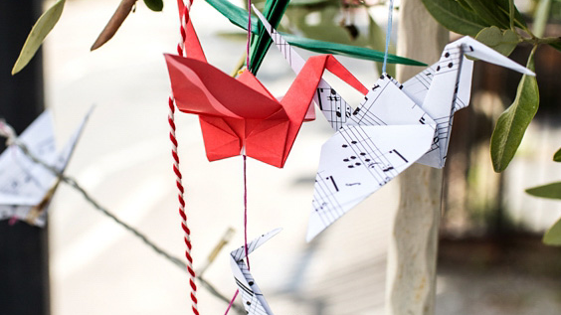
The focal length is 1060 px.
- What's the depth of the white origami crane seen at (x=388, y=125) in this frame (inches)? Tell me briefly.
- The camera is 18.7 inches from the white origami crane seen at (x=388, y=125).
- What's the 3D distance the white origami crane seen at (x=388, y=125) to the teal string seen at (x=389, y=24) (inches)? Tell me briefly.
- Best guess: 2.0 inches.
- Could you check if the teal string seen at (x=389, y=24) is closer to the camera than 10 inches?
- No.
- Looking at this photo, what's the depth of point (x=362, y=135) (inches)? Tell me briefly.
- Approximately 18.7 inches.
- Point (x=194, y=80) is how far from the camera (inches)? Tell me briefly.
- Its depth is about 17.9 inches.
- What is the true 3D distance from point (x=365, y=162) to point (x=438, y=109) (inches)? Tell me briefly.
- Straight line: 1.6 inches.
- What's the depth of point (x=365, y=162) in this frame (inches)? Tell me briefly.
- The depth is 18.5 inches.
